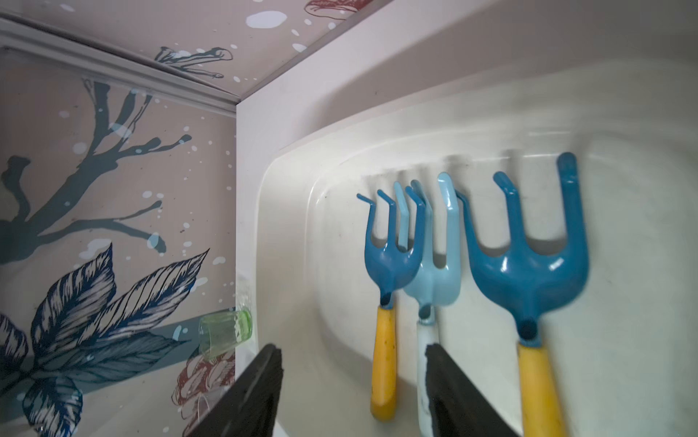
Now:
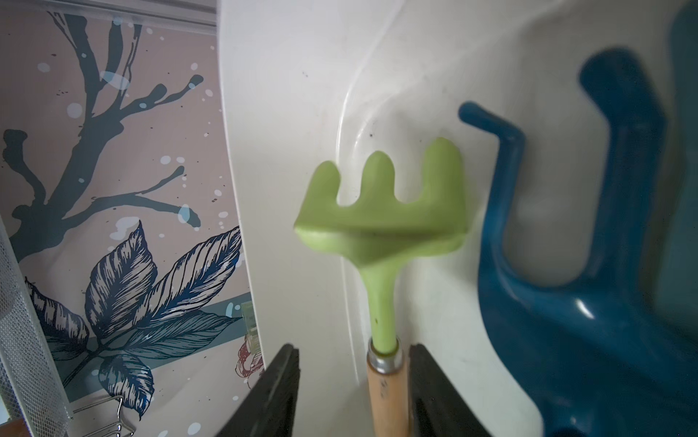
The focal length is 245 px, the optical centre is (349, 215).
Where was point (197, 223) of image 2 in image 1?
[163, 249]
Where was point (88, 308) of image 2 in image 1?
[35, 325]
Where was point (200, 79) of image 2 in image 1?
[189, 137]
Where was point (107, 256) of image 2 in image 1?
[71, 273]
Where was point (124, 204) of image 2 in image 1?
[100, 227]
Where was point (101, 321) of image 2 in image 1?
[45, 339]
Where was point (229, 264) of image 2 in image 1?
[184, 289]
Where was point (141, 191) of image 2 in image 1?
[119, 217]
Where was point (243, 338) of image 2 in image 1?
[185, 362]
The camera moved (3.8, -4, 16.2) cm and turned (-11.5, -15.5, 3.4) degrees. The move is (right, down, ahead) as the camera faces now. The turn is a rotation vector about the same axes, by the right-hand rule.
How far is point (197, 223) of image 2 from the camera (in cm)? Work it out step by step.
In image 1: (163, 249)
Lens distortion: small
Without the rotation = (163, 249) rotated by (11.5, 15.5, -3.4) degrees = (253, 206)
Disparity in x = 253 - 197 = 56 px
Pixels from centre = 253 - 349 = -96 px
Depth = (focal length × move right - pixels from centre × move ahead) / disparity = (245 × 3.8 - (-96) × 16.2) / 56 = (931 - (-1555.2)) / 56 = 2486.2 / 56 = 44.4 cm
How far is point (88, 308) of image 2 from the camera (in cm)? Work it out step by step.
In image 1: (35, 325)
Lens distortion: small, but non-square pixels can throw off triangulation
Depth ≈ 38.7 cm
